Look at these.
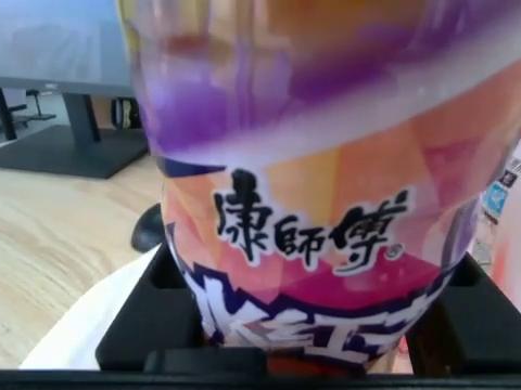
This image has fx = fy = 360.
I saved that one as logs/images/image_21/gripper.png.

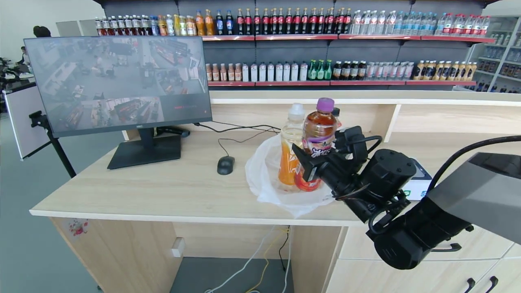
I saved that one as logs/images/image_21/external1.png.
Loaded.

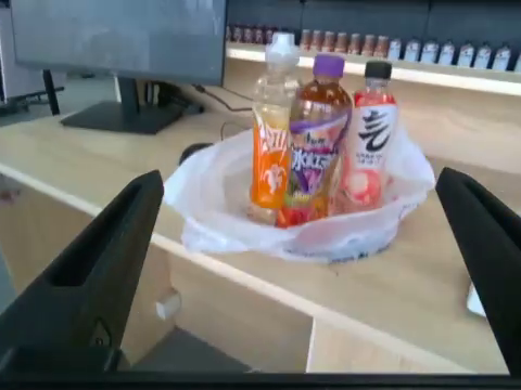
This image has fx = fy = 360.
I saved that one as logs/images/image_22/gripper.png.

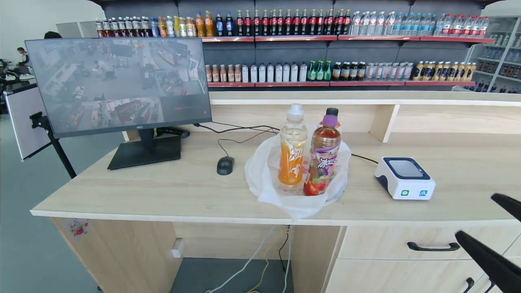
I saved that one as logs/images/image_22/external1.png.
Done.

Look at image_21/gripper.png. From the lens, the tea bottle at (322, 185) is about 2.0 inches away.
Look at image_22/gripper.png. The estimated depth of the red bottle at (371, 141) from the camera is 16.1 inches.
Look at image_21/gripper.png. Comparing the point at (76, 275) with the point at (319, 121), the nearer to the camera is the point at (319, 121).
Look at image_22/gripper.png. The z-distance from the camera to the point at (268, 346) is 46.5 inches.
